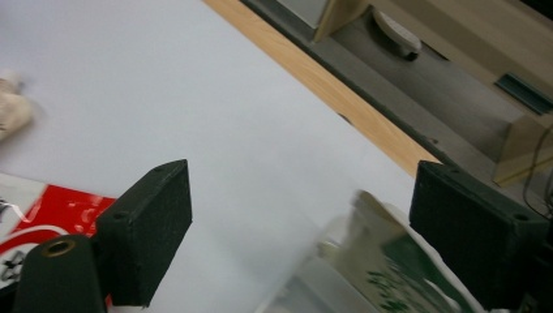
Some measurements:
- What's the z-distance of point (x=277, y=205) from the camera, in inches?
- 12.0 inches
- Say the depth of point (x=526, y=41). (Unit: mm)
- 1019 millimetres
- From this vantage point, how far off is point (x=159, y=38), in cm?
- 39.1 centimetres
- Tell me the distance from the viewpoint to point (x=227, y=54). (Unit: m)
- 0.410 metres
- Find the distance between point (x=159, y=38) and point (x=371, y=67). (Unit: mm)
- 1403 millimetres
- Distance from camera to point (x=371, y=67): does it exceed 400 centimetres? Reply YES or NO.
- NO
